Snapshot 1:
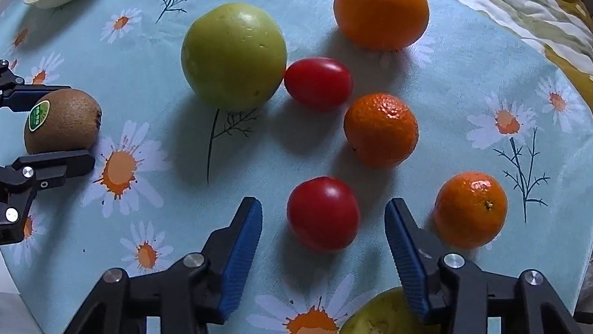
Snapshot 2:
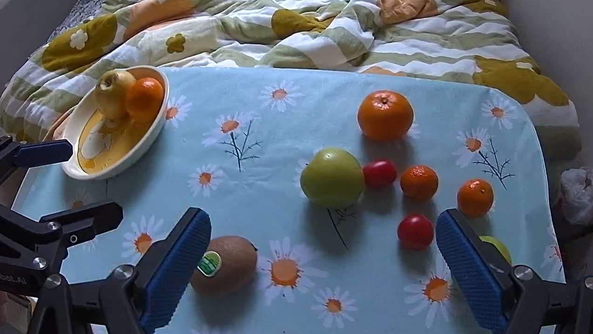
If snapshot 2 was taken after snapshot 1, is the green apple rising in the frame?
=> no
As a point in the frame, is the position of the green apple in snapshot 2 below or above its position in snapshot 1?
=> below
